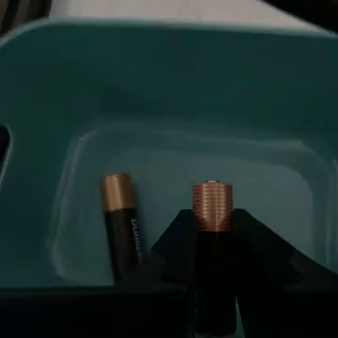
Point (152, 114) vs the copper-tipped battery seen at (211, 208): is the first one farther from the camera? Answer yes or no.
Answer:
yes
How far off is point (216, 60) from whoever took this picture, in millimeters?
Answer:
111 mm
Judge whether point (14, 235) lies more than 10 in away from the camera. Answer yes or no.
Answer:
no
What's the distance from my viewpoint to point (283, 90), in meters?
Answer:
0.118 m
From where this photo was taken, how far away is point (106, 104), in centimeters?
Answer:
15.0 cm
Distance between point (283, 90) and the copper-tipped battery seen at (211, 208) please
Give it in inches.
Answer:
2.3 in
